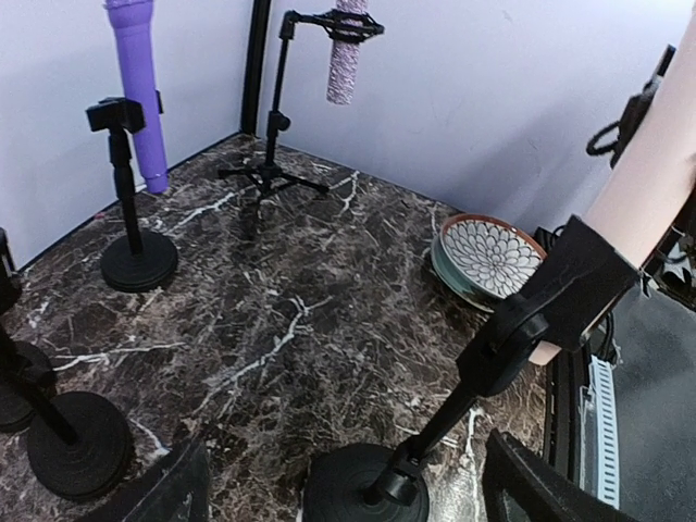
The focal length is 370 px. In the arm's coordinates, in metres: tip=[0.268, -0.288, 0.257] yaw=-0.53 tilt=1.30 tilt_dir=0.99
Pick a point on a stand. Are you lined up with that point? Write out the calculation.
Stand: at (138, 261)
Where the gripper would land, going straight down: below the image
Gap right in the image ~ -0.228 m
Gap up in the image ~ 0.299 m
Image right, in the arm's axes = (cos(yaw), sin(yaw)) = (cos(-0.53), sin(-0.53)) = (0.863, -0.506)
Image up, in the arm's axes = (-sin(yaw), cos(yaw)) = (0.506, 0.863)
Move = gap right * image right + gap up * image up = -0.228 * (0.863, -0.506) + 0.299 * (0.506, 0.863) = (-0.045, 0.373) m
Goal = tip + move = (0.268, -0.288) + (-0.045, 0.373) = (0.223, 0.085) m
Length of the move = sqrt((-0.045)**2 + 0.373**2) = 0.376 m
Lined up (within 0.02 m)? 0.376 >= 0.02, so no
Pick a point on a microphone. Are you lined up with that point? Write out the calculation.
Microphone: at (128, 15)
Where the gripper would land, going straight down: below the image
Gap right in the image ~ -0.199 m
Gap up in the image ~ 0.276 m
Image right, in the arm's axes = (cos(yaw), sin(yaw)) = (cos(-0.53), sin(-0.53)) = (0.863, -0.506)
Image up, in the arm's axes = (-sin(yaw), cos(yaw)) = (0.506, 0.863)
Move = gap right * image right + gap up * image up = -0.199 * (0.863, -0.506) + 0.276 * (0.506, 0.863) = (-0.032, 0.339) m
Goal = tip + move = (0.268, -0.288) + (-0.032, 0.339) = (0.236, 0.051) m
Length of the move = sqrt((-0.032)**2 + 0.339**2) = 0.341 m
Lined up (within 0.02 m)? 0.341 >= 0.02, so no
